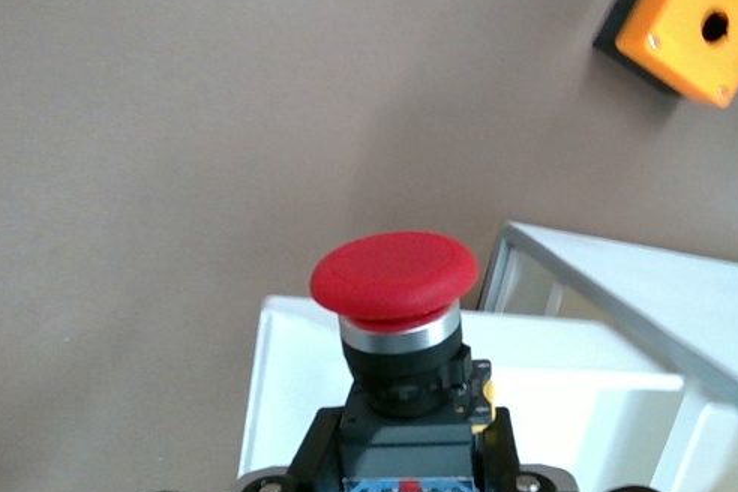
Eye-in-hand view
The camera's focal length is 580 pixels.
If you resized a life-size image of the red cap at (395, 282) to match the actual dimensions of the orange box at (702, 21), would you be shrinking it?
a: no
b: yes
a
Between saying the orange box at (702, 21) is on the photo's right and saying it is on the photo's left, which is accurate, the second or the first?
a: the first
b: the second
a
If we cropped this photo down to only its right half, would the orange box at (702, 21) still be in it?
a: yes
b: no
a
